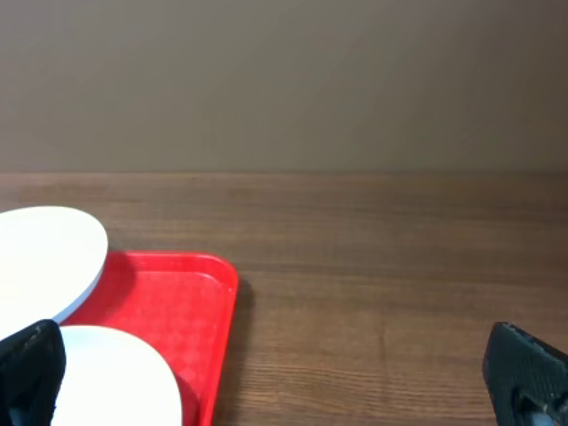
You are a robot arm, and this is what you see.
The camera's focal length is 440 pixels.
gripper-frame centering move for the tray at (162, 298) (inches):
3.9 to the left / 7.2 down
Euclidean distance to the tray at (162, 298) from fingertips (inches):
12.4
